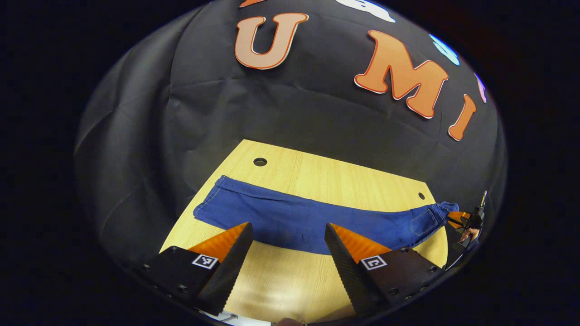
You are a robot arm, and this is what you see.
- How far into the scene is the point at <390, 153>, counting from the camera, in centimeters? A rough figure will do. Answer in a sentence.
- The estimated depth of the point at <390, 153> from the camera is 57 cm.
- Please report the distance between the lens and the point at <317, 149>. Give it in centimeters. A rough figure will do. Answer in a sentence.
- In camera coordinates, the point at <317, 149> has a depth of 65 cm.
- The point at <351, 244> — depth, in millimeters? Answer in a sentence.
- The camera sees the point at <351, 244> at a depth of 96 mm.
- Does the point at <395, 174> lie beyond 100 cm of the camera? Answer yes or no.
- No
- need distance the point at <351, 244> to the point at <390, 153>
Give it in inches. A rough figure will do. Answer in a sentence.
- Measured point to point, the point at <351, 244> and the point at <390, 153> are 26 in apart.
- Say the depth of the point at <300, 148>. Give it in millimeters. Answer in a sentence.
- The point at <300, 148> appears at a camera distance of 677 mm.
